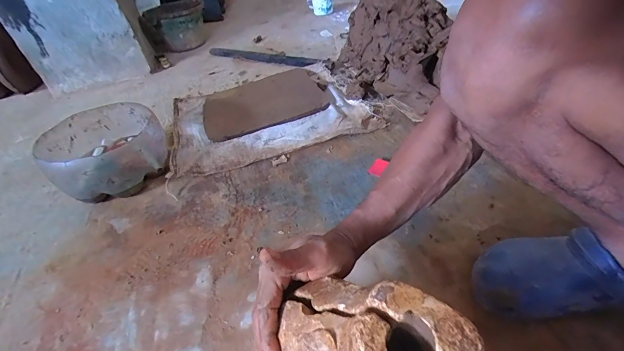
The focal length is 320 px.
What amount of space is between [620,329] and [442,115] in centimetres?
35.2

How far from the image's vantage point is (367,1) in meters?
0.923

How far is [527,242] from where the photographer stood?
1.488ft

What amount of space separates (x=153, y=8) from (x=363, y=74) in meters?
0.987

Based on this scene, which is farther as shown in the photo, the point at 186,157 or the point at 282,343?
the point at 186,157

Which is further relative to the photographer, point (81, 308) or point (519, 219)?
point (519, 219)

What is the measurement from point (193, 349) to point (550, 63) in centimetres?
50.0

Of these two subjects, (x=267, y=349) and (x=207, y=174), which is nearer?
(x=267, y=349)

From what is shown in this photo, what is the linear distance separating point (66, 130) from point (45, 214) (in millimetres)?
192

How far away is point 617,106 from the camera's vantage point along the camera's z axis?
0.195 metres

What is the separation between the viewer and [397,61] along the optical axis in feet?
2.687

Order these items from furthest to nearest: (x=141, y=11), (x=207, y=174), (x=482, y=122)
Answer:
(x=141, y=11), (x=207, y=174), (x=482, y=122)

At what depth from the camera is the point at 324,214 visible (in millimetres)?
599

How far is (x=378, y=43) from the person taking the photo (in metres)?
0.916

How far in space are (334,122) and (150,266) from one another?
1.675 feet

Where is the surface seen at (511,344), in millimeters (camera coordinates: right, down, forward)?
(252, 214, 402)

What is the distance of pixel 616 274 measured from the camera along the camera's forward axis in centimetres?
36.7

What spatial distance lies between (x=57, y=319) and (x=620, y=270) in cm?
76.1

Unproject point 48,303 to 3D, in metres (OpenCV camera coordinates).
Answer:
(-0.421, 0.204, 0.505)

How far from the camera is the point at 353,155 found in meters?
0.720

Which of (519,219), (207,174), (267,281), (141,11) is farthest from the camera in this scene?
(141,11)

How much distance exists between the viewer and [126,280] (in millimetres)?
527

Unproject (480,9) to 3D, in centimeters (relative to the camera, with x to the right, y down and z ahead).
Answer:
(10.9, -10.8, 20.6)
